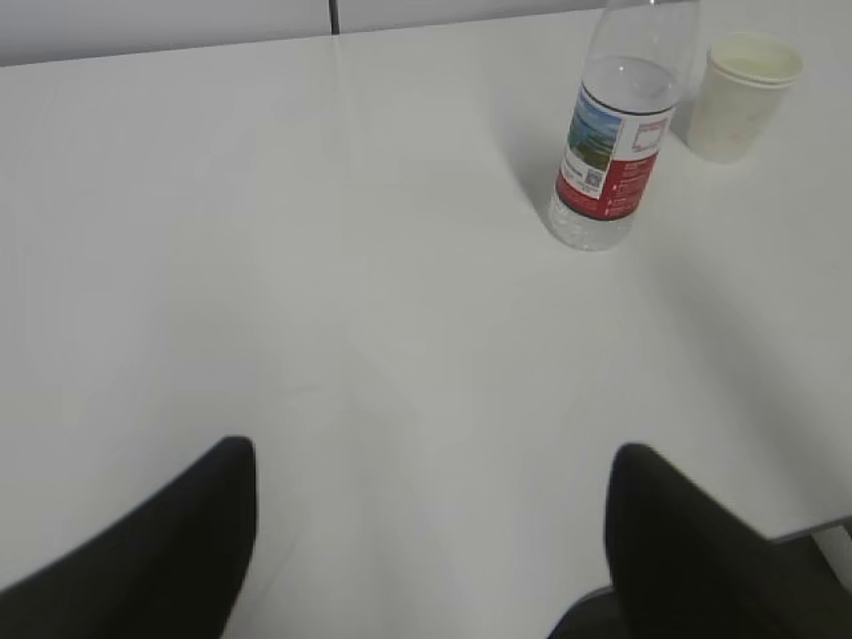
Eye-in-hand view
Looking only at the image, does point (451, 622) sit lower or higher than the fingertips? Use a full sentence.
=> In the image, point (451, 622) appears lower than the fingertips.
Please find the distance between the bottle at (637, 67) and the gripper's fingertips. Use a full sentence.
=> The distance from the fingertips to the bottle is 13.0 inches.
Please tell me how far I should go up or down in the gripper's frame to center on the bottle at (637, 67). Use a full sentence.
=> The up/down move of the end effector in its own frame that lines it up with the bottle at (637, 67) is 2.5 inches up.
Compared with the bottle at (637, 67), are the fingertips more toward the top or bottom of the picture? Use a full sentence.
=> The fingertips are nearer the bottom of the picture than the bottle at (637, 67).
